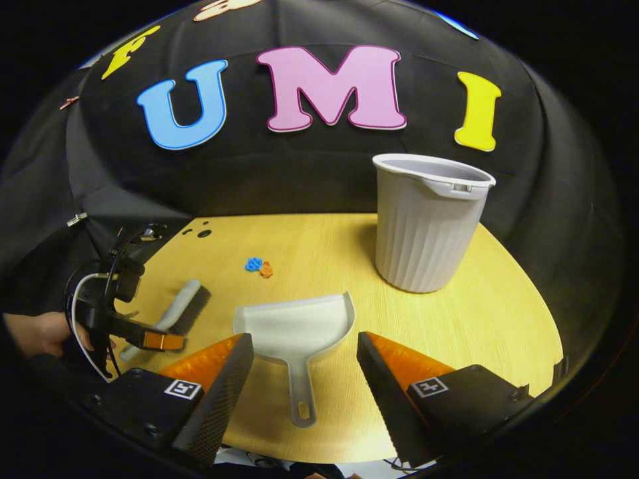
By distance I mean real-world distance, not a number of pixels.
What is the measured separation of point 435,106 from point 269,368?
27.71 inches

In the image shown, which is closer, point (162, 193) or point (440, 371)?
point (440, 371)

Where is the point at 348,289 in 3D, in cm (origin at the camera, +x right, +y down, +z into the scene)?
(5.7, 10.8, 39.9)

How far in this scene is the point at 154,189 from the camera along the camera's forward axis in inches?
22.82

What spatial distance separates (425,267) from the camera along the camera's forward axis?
0.32 meters

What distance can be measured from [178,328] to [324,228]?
46.6 cm

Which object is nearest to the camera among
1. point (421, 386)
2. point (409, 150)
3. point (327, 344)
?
point (421, 386)

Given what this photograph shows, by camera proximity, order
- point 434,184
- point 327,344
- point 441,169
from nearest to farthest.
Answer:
point 434,184, point 327,344, point 441,169

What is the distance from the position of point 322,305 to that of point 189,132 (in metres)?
0.60

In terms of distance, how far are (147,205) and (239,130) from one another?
50.2cm

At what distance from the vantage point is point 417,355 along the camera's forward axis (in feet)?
0.33

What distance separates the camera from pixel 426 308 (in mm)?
336

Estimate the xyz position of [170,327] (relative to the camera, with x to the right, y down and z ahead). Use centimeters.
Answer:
(-28.5, 19.4, 30.4)

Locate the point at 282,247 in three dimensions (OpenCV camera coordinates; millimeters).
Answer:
(-92, 24, 529)

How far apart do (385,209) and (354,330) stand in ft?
0.75

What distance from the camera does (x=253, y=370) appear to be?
0.827 ft

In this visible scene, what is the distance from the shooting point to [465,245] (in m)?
0.28

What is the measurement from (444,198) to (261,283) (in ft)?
1.23

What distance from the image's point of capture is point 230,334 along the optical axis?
0.31 meters

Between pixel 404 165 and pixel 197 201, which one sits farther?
pixel 197 201

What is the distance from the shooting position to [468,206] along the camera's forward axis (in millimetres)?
229

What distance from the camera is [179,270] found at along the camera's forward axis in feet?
1.52

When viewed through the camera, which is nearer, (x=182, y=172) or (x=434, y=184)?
(x=434, y=184)
